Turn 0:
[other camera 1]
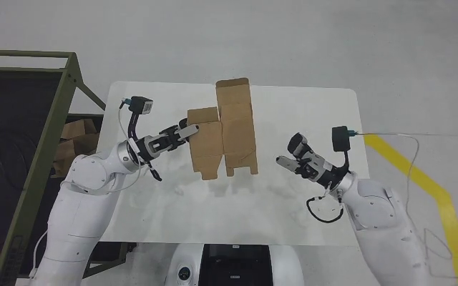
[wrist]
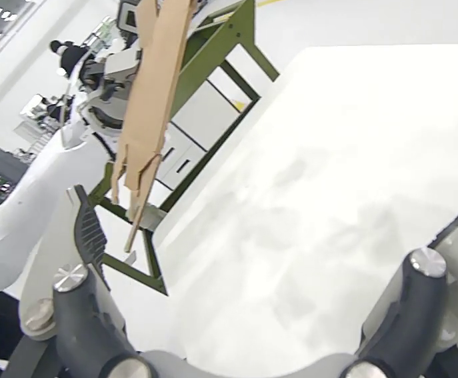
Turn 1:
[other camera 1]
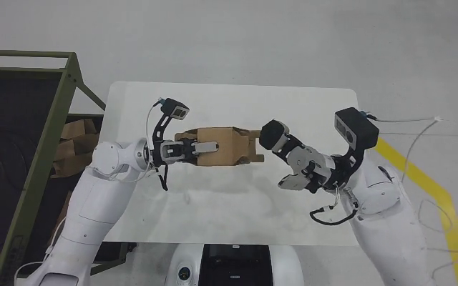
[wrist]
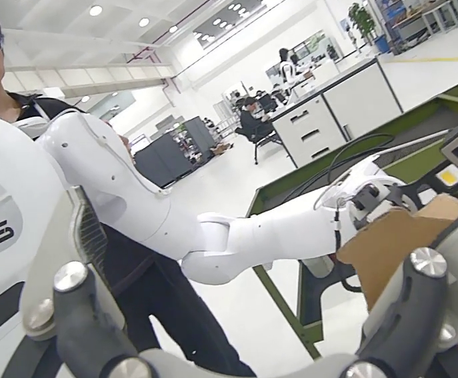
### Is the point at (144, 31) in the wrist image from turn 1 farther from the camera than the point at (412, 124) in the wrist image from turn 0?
yes

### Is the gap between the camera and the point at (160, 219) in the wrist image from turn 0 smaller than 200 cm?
yes

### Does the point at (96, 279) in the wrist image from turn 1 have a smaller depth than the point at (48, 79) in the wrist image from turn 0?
yes

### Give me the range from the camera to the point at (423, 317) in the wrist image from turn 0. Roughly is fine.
6 cm

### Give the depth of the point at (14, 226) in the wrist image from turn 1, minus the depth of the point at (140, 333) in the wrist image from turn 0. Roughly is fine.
-142 cm

